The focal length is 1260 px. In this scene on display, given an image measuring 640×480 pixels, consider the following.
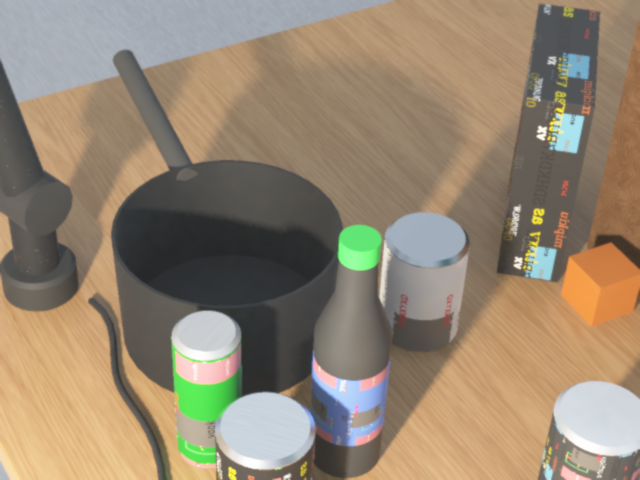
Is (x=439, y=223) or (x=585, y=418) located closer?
(x=585, y=418)

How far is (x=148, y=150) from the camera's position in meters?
1.365

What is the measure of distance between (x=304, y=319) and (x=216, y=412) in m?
0.121

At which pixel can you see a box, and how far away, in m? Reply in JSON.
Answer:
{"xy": [550, 141], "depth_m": 1.122}

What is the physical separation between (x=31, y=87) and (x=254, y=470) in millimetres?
2109

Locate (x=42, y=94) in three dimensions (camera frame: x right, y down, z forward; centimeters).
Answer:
(-62.5, -32.7, 283.6)

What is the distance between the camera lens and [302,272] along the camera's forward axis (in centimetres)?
120.9

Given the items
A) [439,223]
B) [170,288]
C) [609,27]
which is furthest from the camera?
[609,27]

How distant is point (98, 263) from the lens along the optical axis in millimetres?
1221

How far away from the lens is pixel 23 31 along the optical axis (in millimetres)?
3039

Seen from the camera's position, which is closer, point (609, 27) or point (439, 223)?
point (439, 223)

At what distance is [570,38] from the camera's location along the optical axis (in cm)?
117.9

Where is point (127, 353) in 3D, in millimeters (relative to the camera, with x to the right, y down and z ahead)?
(-173, 102, 1129)

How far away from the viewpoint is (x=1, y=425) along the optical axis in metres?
1.059

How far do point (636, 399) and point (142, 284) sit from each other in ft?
1.317

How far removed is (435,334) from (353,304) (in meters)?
0.220

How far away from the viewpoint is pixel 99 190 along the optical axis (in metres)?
1.308

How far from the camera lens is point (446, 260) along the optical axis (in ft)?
3.529

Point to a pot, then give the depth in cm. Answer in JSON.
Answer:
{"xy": [222, 255], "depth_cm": 123.0}
